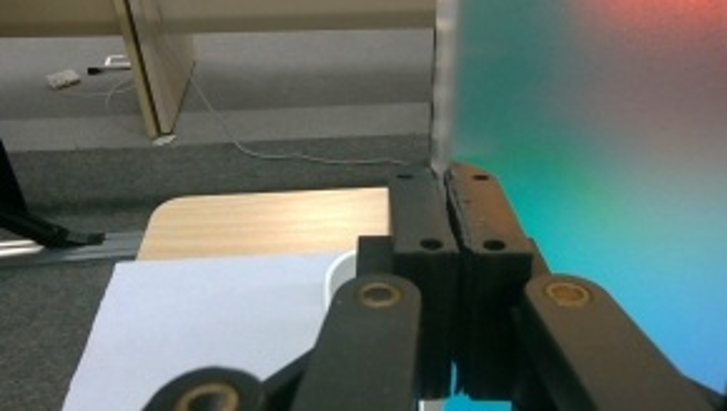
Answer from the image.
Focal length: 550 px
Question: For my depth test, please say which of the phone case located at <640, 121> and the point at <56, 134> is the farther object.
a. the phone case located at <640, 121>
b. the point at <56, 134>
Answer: b

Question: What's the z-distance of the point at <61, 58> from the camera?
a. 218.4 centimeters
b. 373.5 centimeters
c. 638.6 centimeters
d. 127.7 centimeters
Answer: a

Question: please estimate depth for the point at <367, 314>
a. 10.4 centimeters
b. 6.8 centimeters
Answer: b

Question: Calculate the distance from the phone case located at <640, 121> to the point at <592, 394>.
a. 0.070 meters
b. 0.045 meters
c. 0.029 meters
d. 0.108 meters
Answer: d

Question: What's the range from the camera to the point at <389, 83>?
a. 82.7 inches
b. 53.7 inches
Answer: a

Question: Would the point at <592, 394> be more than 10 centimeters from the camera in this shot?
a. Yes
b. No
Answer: b

